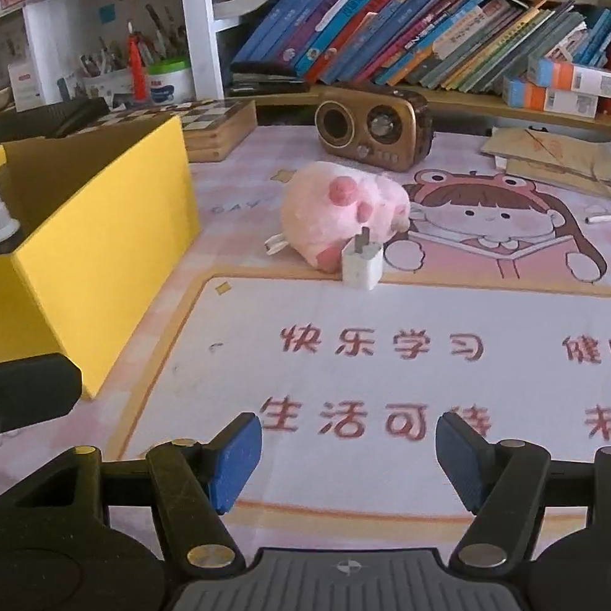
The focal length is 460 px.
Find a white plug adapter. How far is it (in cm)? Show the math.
Pixel: (362, 263)
Edges: (362, 229), (362, 289)
Apparent size = 289 - 229 = 60 px
True size ≈ 4.5 cm
Depth = focal length * true size / apparent size = 460 * 4.5 / 60 = 34.5 cm
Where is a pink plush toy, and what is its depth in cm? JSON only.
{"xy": [342, 214], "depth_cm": 34.0}
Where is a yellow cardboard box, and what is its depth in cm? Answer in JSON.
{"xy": [116, 223], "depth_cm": 28.8}
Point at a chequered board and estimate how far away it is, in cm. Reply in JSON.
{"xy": [215, 124], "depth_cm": 54.4}
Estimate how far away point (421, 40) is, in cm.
62.1
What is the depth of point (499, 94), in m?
0.651
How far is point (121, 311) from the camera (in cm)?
30.4
